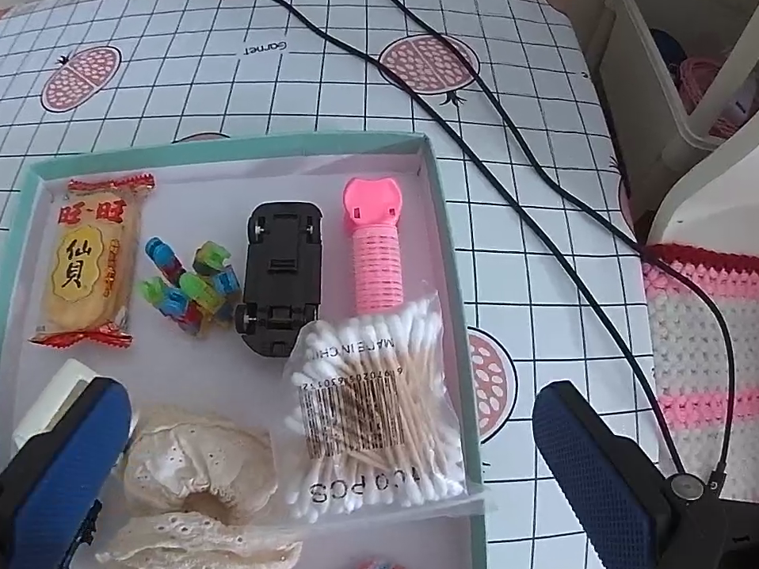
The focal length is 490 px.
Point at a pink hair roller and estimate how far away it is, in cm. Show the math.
Position in the image: (376, 248)
Endpoints: (351, 247), (399, 242)
Span in pixels = sqrt((399 - 351)**2 + (247 - 242)**2) = 48 px
Real span ~ 2.2 cm
Distance = focal length * real span / span in pixels = 490 * 2.2 / 48 = 22.5 cm
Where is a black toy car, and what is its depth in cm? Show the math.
Position in the image: (284, 276)
Endpoints: (245, 274), (321, 284)
Span in pixels = sqrt((321 - 245)**2 + (284 - 274)**2) = 77 px
Real span ~ 3.4 cm
Distance = focal length * real span / span in pixels = 490 * 3.4 / 77 = 21.6 cm
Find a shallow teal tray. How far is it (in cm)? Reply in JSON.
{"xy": [232, 150], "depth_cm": 25.3}
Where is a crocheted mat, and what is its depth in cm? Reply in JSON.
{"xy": [707, 355], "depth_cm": 21.6}
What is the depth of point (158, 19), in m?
0.353
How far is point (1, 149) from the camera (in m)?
0.299
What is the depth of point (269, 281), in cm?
21.4
